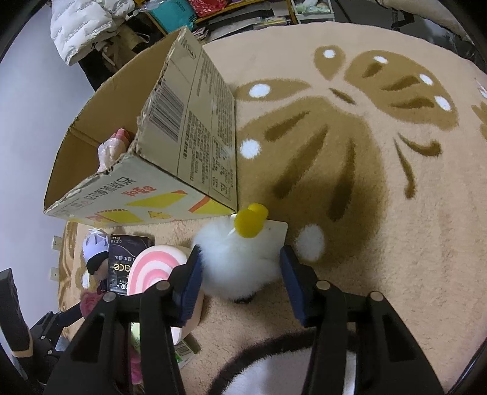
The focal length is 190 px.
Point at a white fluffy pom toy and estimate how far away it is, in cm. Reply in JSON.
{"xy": [240, 246], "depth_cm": 10.1}
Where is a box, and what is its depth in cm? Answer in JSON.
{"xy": [169, 95], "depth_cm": 8.4}
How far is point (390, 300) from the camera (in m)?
0.090
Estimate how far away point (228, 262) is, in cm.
9.9
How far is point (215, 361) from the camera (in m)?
0.121
